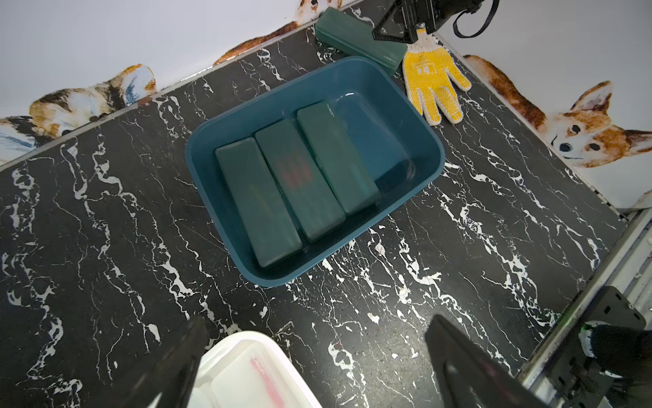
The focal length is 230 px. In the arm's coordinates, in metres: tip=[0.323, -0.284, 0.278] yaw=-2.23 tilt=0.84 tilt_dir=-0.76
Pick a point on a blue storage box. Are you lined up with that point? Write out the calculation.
Blue storage box: pixel (397, 143)
Going straight down, the gripper lands at: (299, 301)
Error right in the picture ≈ 0.172 m
Error up in the picture ≈ 0.252 m
Picture right, in the arm's axes = (cos(yaw), sin(yaw)) = (cos(-2.23), sin(-2.23)) = (-0.612, -0.790)
Picture up, in the arm's axes = (-sin(yaw), cos(yaw)) = (0.790, -0.612)
Move = error right * picture right + error up * picture up = 0.172 * (-0.612, -0.790) + 0.252 * (0.790, -0.612) = (0.094, -0.290) m
New position = tip + move = (0.323, -0.284) + (0.094, -0.290) = (0.417, -0.574) m
Distance to move = sqrt(0.094^2 + (-0.290)^2) = 0.305 m
Lined up (within 0.02 m)? 0.305 >= 0.02, so no
